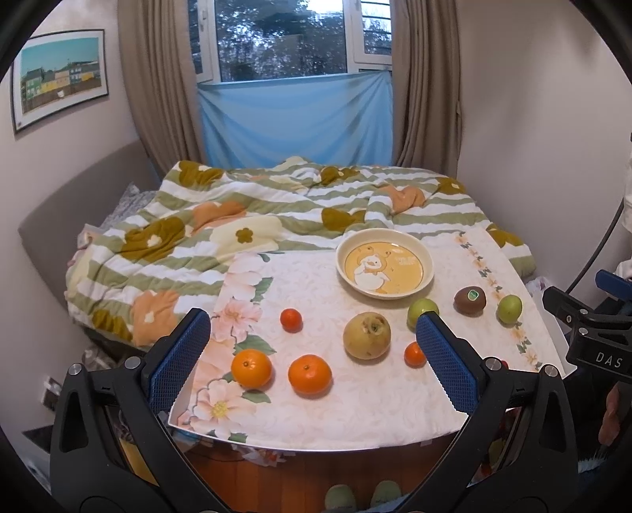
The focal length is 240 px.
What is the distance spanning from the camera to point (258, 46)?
118.3 centimetres

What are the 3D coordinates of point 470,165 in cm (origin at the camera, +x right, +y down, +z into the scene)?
(95.3, -46.5, 121.1)

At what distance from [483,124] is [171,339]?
1.511m

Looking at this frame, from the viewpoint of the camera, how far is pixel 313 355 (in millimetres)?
309

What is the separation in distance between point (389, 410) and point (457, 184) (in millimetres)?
1309

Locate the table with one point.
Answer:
(316,438)

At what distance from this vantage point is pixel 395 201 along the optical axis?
3.332 feet

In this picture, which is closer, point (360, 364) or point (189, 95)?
point (360, 364)

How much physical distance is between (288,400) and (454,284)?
1.229ft

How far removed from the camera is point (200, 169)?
1111mm

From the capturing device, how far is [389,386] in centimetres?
29.0

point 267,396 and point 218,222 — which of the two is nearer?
point 267,396

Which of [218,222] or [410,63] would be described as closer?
[218,222]

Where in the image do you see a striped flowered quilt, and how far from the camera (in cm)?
(221, 220), 95.9 cm

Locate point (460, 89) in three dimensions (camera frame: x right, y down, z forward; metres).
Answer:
(0.919, -0.952, 1.100)

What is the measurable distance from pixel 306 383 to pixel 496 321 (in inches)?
14.12

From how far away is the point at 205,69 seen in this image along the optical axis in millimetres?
1220

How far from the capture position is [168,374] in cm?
6.6

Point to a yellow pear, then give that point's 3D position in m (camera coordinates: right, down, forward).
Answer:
(367, 336), at (0.072, 0.129, 0.308)

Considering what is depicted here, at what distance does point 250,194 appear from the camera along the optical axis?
1038mm
